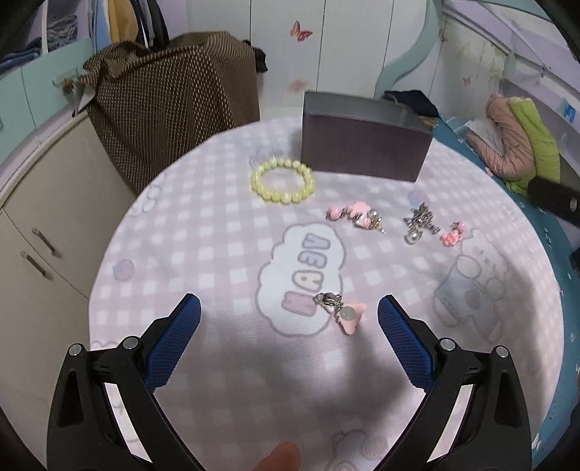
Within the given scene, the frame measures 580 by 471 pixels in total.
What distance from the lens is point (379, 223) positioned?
0.624 feet

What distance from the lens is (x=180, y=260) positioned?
0.163 metres

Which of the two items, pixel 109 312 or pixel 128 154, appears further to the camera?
pixel 128 154

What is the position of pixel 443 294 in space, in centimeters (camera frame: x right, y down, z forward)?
(12.4, 4.8, 14.7)

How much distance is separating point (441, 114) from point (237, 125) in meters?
1.502

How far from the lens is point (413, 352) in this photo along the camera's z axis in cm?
6.8

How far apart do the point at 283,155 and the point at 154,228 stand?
16.7 cm

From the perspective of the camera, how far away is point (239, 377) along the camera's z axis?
11.2cm

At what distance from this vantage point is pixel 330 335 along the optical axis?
13.2 centimetres

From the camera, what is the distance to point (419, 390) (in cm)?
10.2

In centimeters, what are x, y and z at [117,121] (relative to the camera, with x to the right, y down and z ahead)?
(-55.0, -36.2, 48.8)

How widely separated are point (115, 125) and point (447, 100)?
1.899m

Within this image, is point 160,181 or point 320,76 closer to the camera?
point 160,181

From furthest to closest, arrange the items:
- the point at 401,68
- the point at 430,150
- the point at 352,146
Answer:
the point at 401,68 > the point at 430,150 > the point at 352,146

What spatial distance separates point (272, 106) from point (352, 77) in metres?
0.529

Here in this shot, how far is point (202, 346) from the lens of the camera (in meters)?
0.123

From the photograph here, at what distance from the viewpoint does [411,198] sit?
0.717ft

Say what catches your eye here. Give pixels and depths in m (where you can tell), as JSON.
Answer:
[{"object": "worktop", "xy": [216, 254], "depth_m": 0.169}, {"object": "pink charm", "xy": [342, 313], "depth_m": 0.141}, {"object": "gray box", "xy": [366, 144], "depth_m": 0.208}, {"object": "yellow bead bracelet", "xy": [283, 181]}]
